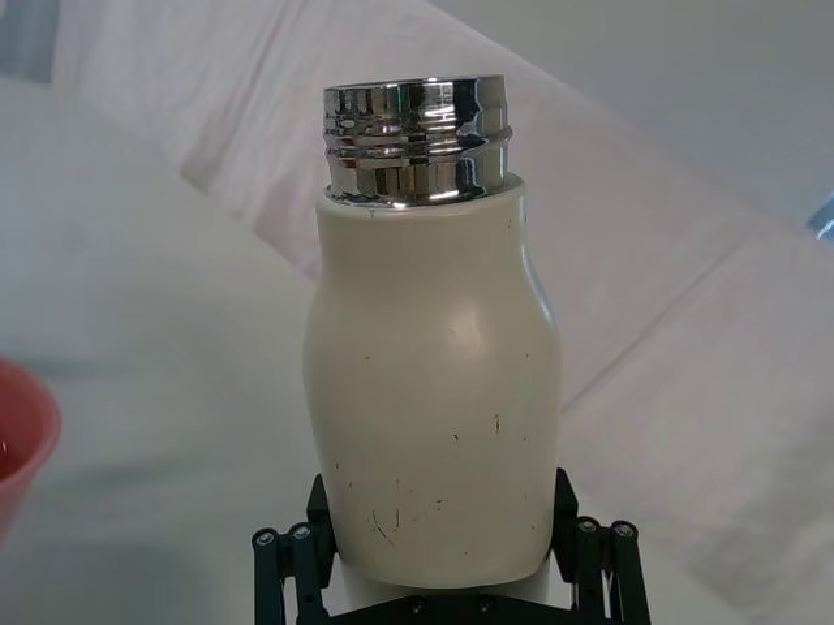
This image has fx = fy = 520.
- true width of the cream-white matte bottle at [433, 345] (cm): 6.2
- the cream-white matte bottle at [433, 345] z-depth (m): 0.111
